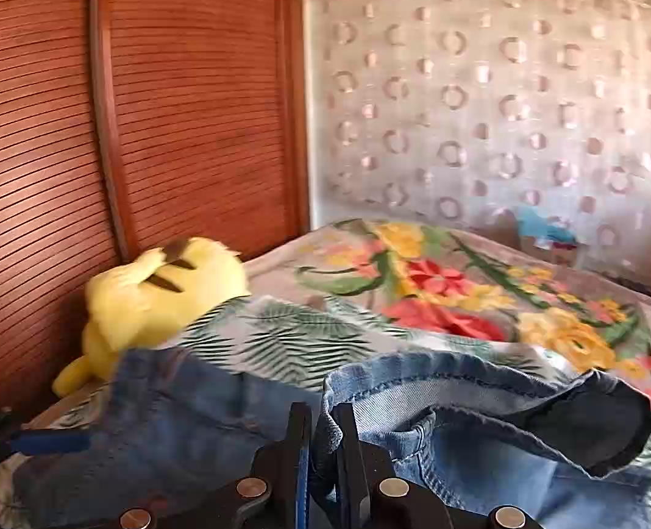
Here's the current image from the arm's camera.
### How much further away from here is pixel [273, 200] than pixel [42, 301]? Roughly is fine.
2 feet.

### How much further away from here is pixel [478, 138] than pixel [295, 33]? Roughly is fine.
2 feet.

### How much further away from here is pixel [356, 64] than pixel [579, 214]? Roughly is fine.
1 foot.

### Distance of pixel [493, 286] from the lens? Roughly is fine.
4 feet.

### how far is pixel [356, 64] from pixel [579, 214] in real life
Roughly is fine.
5 feet.

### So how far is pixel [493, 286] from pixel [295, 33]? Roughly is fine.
4 feet.

